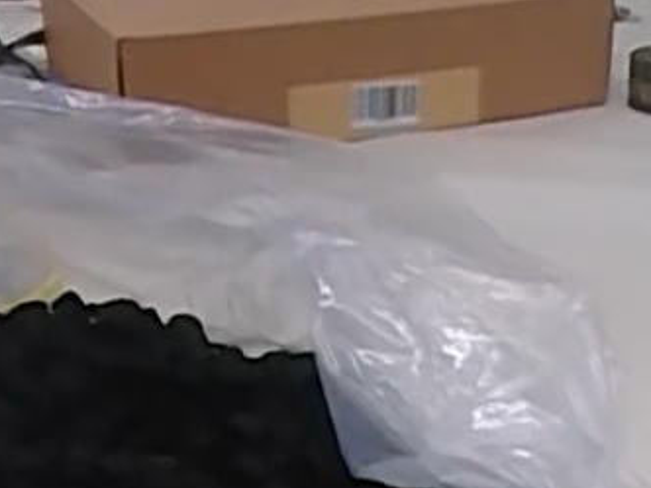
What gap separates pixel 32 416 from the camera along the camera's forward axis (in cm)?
44.3

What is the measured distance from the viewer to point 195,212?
49.8 centimetres

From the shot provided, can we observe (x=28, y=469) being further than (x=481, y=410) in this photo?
Yes

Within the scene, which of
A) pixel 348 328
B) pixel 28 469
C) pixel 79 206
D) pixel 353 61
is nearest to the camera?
pixel 348 328

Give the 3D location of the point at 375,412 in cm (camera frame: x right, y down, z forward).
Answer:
(1.4, 4.8, 36.7)

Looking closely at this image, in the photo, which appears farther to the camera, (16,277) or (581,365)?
(16,277)

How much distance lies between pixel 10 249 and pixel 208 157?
4.72 inches

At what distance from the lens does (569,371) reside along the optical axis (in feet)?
1.135

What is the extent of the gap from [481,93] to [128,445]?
0.511 meters

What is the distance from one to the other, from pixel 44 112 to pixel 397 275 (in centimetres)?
16.3

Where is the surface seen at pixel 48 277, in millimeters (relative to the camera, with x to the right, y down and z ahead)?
(-116, 14, 552)

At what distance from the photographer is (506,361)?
35.7cm

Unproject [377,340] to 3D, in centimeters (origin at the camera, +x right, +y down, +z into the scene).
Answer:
(1.5, 2.8, 37.8)

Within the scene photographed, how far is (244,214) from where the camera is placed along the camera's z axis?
0.466 metres

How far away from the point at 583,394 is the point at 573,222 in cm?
35.8

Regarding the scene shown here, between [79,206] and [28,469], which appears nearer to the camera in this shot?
[28,469]

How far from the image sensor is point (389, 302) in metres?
0.385

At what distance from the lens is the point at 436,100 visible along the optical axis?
87.8 centimetres

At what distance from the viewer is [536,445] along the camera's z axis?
33.8cm

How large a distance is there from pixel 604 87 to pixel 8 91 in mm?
555

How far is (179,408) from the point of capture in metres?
0.459

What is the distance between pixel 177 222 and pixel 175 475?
0.122 metres

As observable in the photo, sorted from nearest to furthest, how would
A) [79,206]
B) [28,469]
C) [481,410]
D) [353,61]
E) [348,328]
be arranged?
1. [481,410]
2. [348,328]
3. [28,469]
4. [79,206]
5. [353,61]
